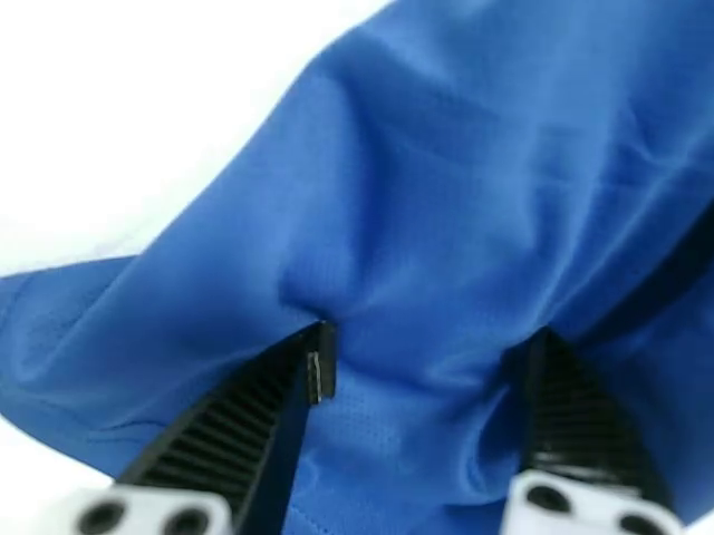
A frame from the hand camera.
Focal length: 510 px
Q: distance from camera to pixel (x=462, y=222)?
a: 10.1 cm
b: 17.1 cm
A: a
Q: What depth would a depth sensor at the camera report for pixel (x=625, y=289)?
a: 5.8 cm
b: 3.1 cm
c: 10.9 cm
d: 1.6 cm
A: c
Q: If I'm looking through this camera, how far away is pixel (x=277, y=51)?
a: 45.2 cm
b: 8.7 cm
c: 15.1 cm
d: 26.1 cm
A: b
